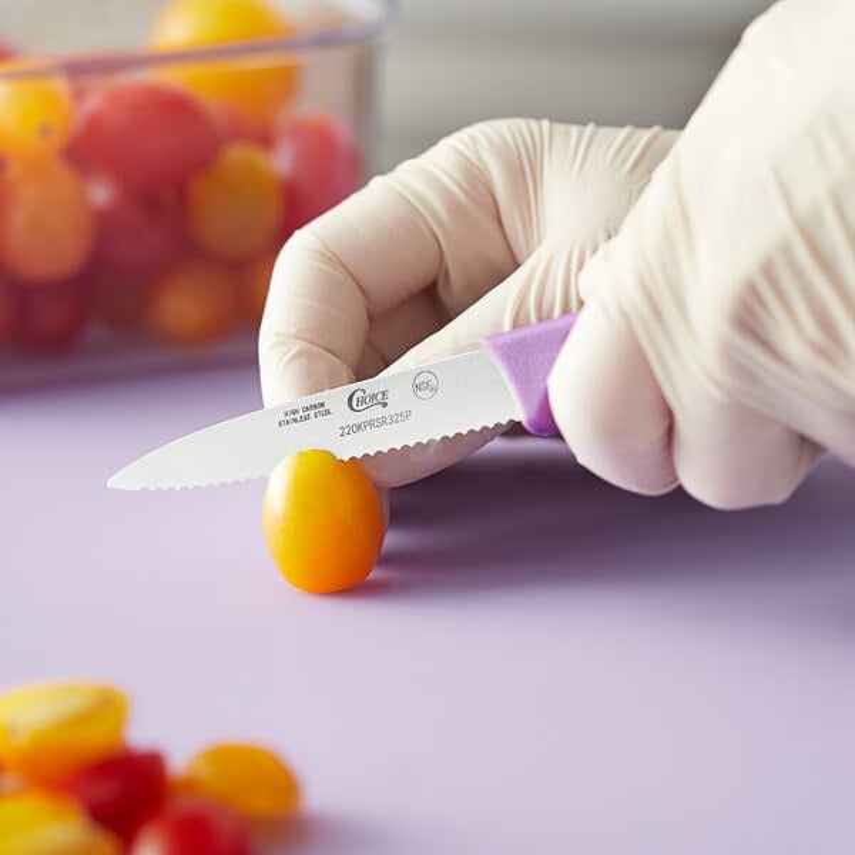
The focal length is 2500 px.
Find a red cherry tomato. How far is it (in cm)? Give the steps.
Location: (147, 133)
Edge pixels: (80, 123), (218, 143)
Size in pixels = sqrt((218 - 80)**2 + (143 - 123)**2) = 139 px
True size ~ 3.5 cm
Depth = focal length * true size / size in pixels = 2500 * 3.5 / 139 = 62.9 cm
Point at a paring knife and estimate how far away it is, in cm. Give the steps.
Location: (372, 412)
Edge pixels: (107, 485), (552, 365)
Size in pixels = sqrt((552 - 107)**2 + (485 - 365)**2) = 461 px
True size ~ 9.5 cm
Depth = focal length * true size / size in pixels = 2500 * 9.5 / 461 = 51.5 cm
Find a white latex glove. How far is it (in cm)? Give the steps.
Location: (448, 260)
Edge pixels: (262, 385), (659, 128)
Size in pixels = sqrt((659 - 262)**2 + (385 - 128)**2) = 473 px
True size ~ 10.5 cm
Depth = focal length * true size / size in pixels = 2500 * 10.5 / 473 = 55.5 cm
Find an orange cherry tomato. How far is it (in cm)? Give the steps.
Location: (322, 522)
Edge pixels: (305, 452), (339, 590)
Size in pixels = sqrt((339 - 305)**2 + (590 - 452)**2) = 142 px
True size ~ 2.9 cm
Depth = focal length * true size / size in pixels = 2500 * 2.9 / 142 = 51.1 cm
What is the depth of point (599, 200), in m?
0.544
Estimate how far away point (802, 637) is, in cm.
50.5
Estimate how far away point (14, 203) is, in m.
0.609
